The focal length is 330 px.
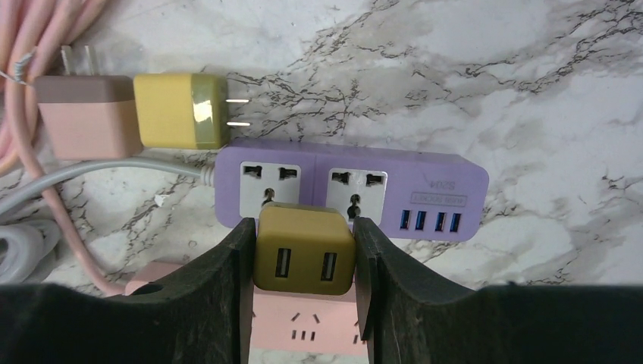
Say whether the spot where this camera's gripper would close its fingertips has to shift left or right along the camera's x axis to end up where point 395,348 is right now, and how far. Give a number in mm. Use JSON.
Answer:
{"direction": "right", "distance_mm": 23}

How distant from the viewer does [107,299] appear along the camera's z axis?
43 mm

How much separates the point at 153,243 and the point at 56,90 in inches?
4.24

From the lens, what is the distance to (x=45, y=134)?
0.199m

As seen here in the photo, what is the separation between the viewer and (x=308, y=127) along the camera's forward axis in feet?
0.683

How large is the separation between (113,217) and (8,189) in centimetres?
6.5

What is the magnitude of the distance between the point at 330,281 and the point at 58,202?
19.4 cm

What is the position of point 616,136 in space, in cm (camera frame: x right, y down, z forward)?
(19.8, -3.2, 22.0)

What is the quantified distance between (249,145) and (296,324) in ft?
0.399

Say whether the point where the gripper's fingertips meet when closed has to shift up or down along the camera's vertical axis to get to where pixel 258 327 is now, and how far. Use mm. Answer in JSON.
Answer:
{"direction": "down", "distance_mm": 77}

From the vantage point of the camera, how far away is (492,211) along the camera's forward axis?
231 millimetres

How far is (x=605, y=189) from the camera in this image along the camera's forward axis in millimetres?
231

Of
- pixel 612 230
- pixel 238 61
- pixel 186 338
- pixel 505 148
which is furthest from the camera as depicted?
pixel 612 230

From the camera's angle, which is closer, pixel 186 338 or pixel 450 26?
pixel 186 338

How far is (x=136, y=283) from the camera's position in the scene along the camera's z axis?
0.202 metres

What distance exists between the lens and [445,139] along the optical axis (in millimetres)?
215

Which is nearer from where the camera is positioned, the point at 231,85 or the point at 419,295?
the point at 419,295

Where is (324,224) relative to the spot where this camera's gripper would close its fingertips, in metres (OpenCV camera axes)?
(0.007, -0.003, -0.019)

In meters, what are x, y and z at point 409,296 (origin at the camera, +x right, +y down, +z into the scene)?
(0.016, 0.021, 0.062)

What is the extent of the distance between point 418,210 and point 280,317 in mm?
113

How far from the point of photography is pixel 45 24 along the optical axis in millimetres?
170

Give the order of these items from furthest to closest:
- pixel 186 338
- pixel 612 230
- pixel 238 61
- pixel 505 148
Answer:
pixel 612 230
pixel 505 148
pixel 238 61
pixel 186 338

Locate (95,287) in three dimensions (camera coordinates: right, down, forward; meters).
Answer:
(-0.164, 0.074, 0.233)

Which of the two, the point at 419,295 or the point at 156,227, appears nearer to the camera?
the point at 419,295

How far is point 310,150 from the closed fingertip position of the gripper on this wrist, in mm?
54

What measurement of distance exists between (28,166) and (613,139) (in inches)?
14.66

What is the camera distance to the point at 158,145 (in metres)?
0.185
